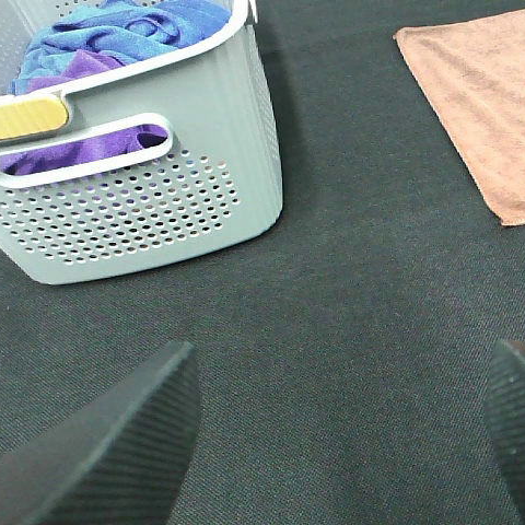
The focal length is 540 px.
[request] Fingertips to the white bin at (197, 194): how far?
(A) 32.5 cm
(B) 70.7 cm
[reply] A
